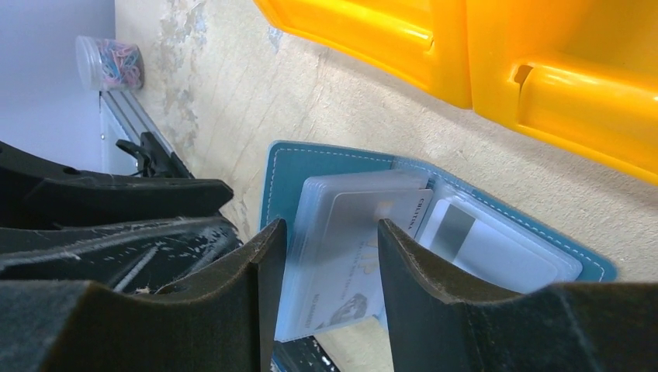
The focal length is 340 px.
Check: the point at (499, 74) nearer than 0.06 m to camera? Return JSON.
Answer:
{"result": false}
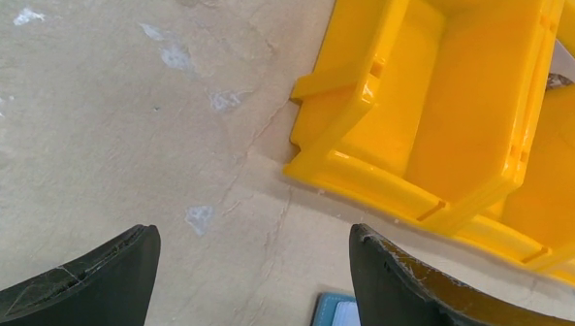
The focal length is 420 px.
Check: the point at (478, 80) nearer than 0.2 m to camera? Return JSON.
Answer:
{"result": false}
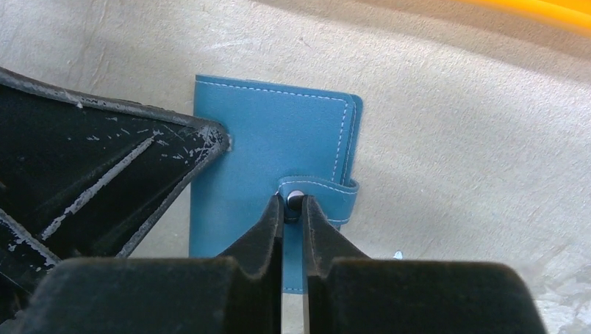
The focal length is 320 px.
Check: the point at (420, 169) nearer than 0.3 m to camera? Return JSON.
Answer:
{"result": true}
